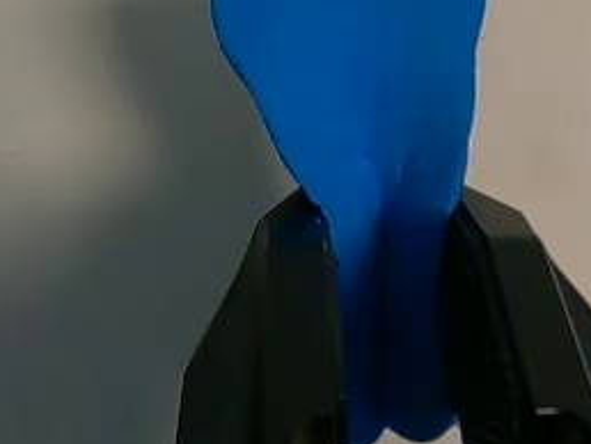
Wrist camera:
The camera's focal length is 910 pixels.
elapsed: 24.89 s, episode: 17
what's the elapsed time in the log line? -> The elapsed time is 24.89 s.
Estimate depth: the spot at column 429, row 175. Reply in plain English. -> 0.120 meters.
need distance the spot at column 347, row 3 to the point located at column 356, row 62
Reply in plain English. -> It comes to 0.008 meters.
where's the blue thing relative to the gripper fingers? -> The blue item is between the two dark gripper fingers and extends above them.
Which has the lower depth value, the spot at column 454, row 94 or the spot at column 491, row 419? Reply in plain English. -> Pretty sure it's the spot at column 491, row 419.
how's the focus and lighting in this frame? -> The image is soft and fairly dim, with a blurry background and very dark gripper fingers.
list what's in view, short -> Blue fabric-like item, two dark gripper fingers, plain blurry background
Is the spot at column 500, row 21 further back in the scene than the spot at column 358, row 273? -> Yes.
